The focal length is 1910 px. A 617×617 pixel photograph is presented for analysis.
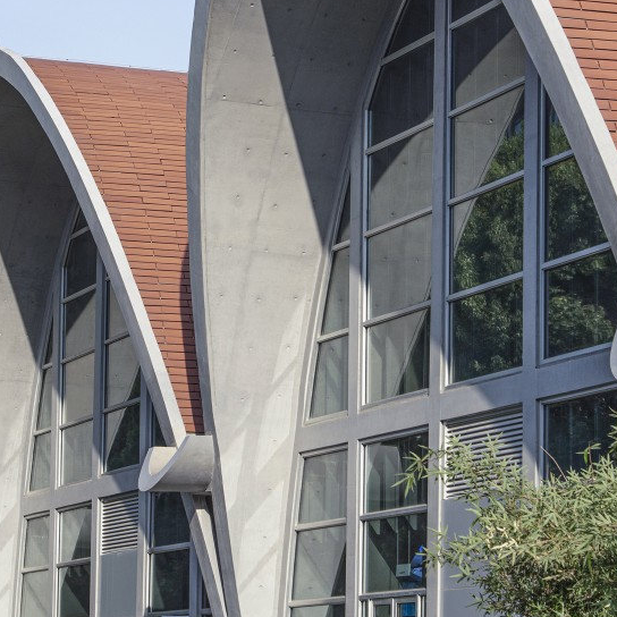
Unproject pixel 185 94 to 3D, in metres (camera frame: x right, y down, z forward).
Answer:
(-2.20, -3.84, 34.14)

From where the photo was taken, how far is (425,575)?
22.8 metres

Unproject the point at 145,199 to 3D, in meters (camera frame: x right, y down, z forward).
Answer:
(-2.57, -1.73, 30.11)

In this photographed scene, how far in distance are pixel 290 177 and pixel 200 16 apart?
8.51 ft

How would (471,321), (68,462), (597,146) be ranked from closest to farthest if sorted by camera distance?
(597,146)
(471,321)
(68,462)

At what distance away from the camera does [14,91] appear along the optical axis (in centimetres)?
3336

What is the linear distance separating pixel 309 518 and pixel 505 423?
5343 millimetres

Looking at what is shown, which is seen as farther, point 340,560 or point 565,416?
point 340,560

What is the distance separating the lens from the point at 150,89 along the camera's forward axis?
33.2 metres

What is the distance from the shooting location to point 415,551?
23.3m

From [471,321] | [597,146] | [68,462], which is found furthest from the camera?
[68,462]

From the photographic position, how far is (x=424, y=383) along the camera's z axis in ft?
77.9

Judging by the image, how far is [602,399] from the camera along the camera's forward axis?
20.0 m

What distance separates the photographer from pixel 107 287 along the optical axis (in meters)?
33.4

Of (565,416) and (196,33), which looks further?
(196,33)

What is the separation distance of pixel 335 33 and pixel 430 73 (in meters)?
1.84

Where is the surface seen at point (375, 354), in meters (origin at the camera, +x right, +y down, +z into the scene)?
(0.88, 0.60, 25.24)

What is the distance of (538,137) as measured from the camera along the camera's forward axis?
21580 mm

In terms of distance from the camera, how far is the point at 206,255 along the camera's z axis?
26.2 meters

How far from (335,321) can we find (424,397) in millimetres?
3325

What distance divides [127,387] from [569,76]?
14813 mm

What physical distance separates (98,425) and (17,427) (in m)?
3.87

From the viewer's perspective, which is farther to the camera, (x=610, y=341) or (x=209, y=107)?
(x=209, y=107)
